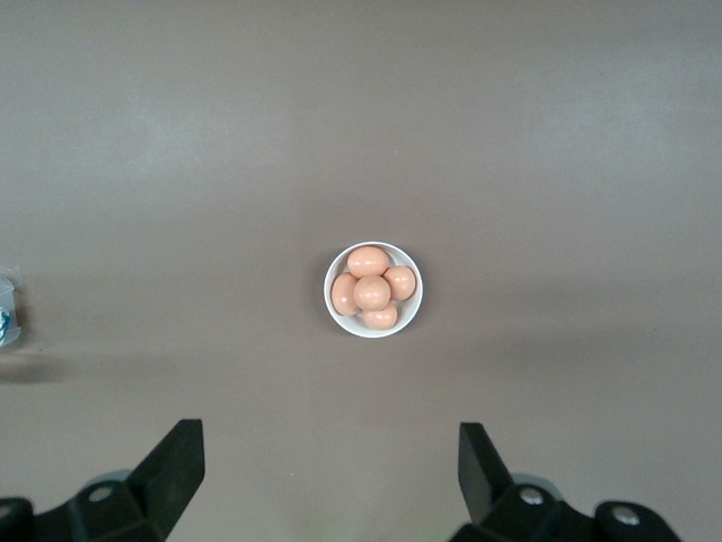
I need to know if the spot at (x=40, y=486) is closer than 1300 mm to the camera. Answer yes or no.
yes

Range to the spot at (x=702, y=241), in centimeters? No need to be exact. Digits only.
56

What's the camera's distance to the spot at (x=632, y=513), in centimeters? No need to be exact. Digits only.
9

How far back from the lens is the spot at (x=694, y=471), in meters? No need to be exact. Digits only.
0.62

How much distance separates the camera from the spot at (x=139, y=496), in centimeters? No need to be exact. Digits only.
11

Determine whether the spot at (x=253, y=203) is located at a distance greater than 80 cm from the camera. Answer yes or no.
no

